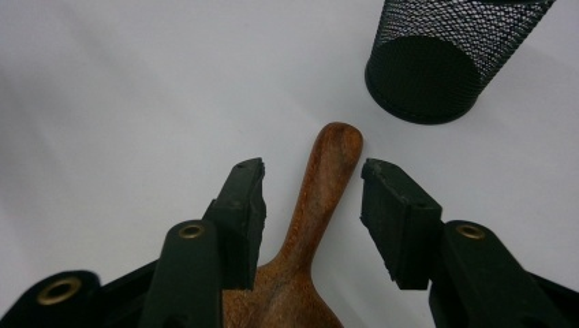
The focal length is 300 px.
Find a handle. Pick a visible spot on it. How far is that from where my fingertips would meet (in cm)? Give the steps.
Where the fingertips would meet: at (312, 186), depth ≈ 11.2 cm
Handle: at (336, 149), depth ≈ 17.8 cm
Forward = object depth − fingertip depth = 17.8 − 11.2 = 6.6 cm
Right of the fingertips ≈ 2.0 cm
Down from the fingertips ≈ -1.7 cm
Straight-line distance = √(forward² + right² + down²) = √(6.6² + 2.0² + (-1.7)²) = 7.1 cm
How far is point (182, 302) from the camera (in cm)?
5.0
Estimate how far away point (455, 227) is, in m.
0.070
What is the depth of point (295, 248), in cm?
14.7
